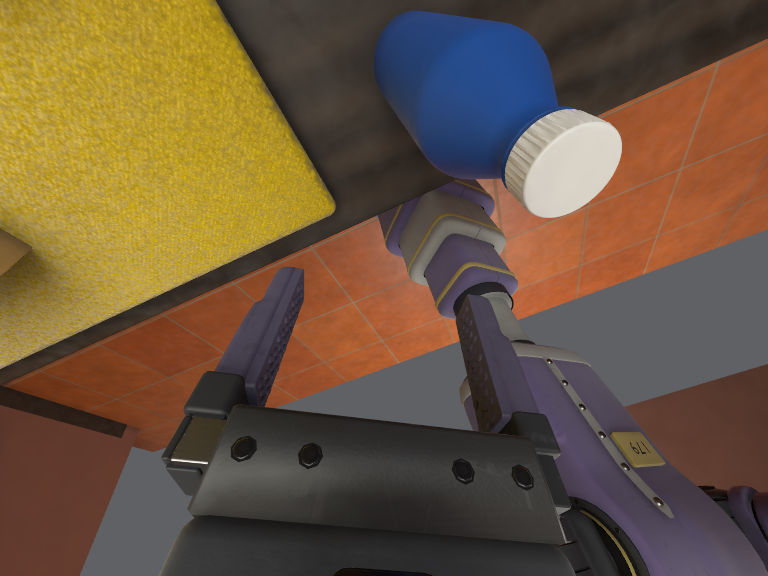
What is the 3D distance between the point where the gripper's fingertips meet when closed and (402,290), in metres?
1.621

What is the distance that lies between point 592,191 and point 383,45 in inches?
8.97

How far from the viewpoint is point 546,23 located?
0.943ft

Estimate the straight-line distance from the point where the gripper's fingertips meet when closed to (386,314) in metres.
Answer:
1.753

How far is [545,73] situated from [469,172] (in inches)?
1.99

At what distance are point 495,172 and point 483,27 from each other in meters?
0.069

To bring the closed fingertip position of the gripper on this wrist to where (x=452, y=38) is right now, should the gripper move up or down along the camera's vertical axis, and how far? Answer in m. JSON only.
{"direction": "up", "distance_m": 0.127}

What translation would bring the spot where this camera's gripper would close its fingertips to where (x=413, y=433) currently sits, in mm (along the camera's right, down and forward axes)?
(6, 29, -64)

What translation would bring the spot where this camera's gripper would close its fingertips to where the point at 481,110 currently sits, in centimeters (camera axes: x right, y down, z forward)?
(4.3, -8.2, 0.1)

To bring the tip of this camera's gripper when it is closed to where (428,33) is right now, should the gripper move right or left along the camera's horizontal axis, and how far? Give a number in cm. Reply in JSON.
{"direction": "right", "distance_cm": 2.6}

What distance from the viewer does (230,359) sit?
0.084 meters

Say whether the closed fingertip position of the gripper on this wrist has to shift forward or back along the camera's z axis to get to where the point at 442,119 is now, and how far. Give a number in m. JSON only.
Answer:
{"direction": "forward", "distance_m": 0.018}

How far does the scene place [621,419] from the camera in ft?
1.341

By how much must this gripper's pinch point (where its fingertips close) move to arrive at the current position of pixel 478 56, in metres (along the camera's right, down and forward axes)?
(0.043, -0.109, 0.005)

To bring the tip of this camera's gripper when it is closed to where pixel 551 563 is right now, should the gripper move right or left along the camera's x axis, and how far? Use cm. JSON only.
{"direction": "right", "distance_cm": 2.9}

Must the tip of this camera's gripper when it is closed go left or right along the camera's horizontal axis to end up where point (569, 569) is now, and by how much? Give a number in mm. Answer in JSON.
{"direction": "right", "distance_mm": 32}

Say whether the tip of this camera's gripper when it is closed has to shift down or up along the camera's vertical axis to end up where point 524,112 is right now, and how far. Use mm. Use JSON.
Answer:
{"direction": "up", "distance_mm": 74}

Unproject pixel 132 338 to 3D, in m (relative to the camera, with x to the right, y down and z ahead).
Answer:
(-1.405, 0.282, 1.663)

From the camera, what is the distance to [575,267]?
185.7 cm

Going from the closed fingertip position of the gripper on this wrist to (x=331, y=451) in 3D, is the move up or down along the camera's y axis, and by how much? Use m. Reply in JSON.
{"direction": "down", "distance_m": 0.030}
